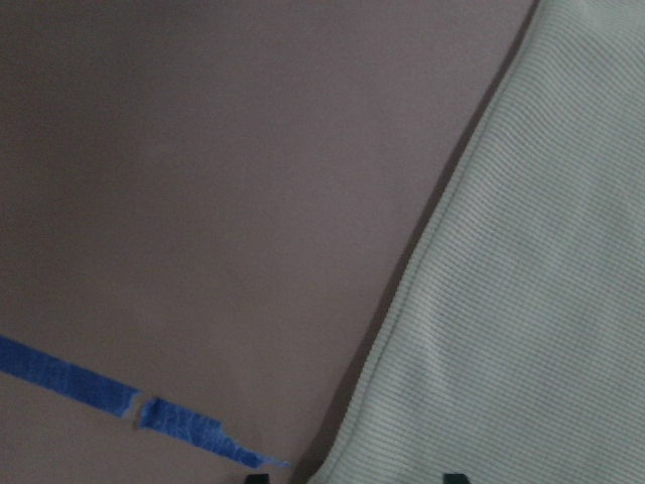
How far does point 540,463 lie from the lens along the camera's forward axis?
167mm

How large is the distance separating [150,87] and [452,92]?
3.95 inches

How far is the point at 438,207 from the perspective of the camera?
6.38 inches

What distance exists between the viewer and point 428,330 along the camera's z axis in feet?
0.52

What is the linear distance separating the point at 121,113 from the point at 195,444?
0.11m

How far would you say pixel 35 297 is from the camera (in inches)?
5.66

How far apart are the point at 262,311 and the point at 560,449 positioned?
119 mm

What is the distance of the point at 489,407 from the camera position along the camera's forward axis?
16.4 cm

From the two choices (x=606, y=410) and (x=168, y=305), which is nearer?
(x=168, y=305)

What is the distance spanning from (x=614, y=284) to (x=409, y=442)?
3.72 inches

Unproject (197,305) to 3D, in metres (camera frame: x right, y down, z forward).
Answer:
(-0.041, 0.019, 0.151)

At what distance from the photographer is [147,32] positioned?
0.486ft

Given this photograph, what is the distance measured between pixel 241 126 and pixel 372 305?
0.241 feet

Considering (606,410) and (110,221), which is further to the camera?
(606,410)

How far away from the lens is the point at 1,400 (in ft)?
0.47

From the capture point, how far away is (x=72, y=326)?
5.73 inches

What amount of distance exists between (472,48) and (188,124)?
0.330 ft

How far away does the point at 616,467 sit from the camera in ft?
0.56

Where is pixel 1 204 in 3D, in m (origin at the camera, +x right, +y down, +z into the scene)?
(-0.098, -0.012, 0.142)

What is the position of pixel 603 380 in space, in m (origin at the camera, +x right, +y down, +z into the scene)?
(0.103, 0.050, 0.171)
